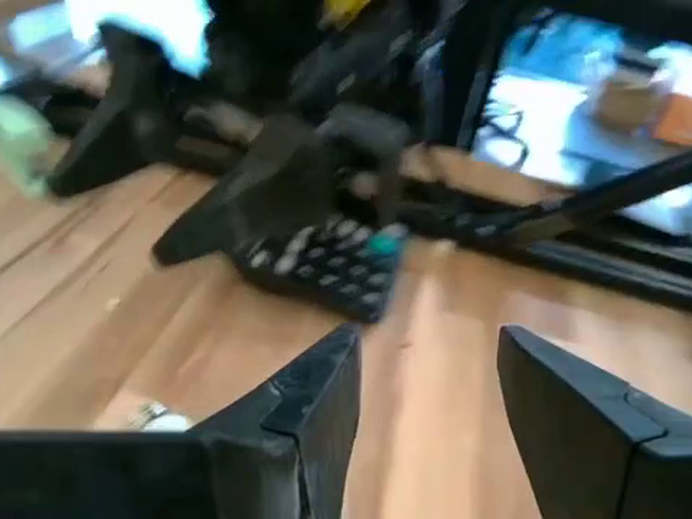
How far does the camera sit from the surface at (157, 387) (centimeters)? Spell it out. thirty centimetres
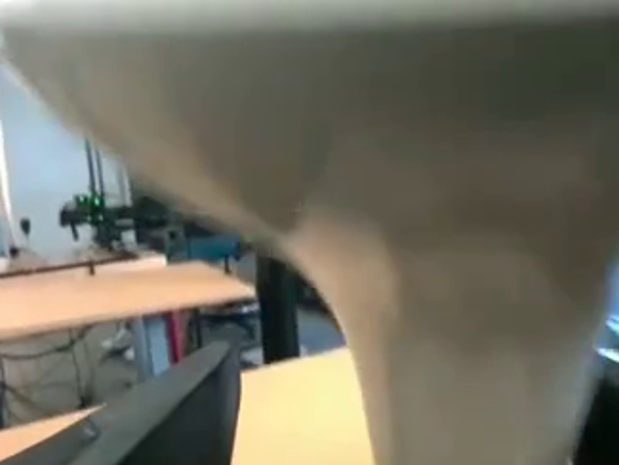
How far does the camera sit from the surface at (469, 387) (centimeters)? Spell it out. seven centimetres
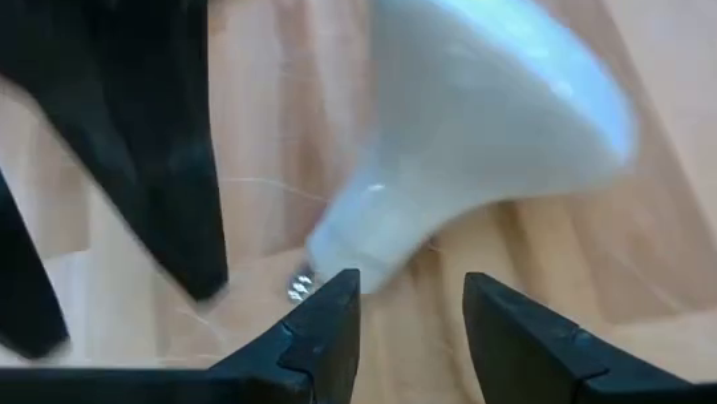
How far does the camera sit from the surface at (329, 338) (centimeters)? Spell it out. seven centimetres
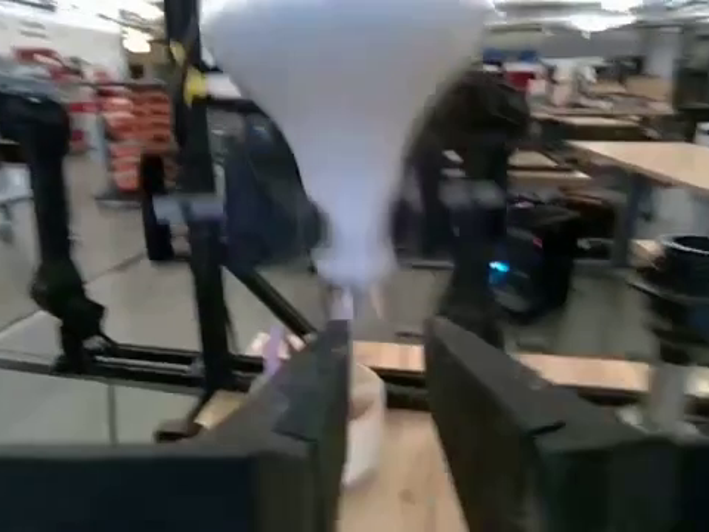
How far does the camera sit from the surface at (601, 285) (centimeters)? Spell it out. two hundred ninety-one centimetres
